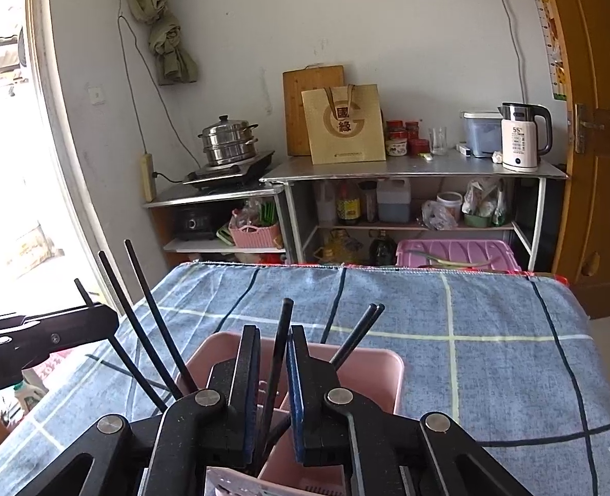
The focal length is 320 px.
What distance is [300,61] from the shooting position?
4.444ft

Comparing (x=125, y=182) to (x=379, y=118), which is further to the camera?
(x=125, y=182)

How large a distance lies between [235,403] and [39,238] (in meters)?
4.210

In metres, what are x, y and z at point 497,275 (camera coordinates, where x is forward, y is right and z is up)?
(0.451, 0.320, -0.042)

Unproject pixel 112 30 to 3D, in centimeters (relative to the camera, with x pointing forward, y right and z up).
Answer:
(103.3, -88.1, 106.7)

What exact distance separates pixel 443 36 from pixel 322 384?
1569mm

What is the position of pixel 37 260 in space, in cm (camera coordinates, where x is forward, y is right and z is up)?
(280.5, -320.9, -13.2)

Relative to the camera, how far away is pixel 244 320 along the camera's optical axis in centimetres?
45.8

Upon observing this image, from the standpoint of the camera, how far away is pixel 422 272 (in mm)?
497

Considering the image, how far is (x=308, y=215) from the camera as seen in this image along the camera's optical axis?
56.60 inches

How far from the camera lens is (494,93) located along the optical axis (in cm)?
114.3

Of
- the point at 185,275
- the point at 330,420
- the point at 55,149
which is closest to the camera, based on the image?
the point at 330,420

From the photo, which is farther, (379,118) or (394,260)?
(394,260)

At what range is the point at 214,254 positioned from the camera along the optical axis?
1.563 metres

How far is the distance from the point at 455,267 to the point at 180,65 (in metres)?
1.662

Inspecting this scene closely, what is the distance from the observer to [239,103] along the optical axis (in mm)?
1525

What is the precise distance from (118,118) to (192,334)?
4.092ft

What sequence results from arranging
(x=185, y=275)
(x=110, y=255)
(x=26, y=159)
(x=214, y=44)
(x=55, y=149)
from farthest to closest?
(x=26, y=159)
(x=214, y=44)
(x=110, y=255)
(x=55, y=149)
(x=185, y=275)

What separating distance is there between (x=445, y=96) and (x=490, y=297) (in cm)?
118.4

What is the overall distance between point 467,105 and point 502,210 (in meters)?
0.497

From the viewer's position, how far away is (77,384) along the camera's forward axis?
34.7cm

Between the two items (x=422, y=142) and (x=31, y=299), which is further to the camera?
(x=31, y=299)

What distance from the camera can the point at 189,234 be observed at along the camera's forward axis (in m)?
1.514
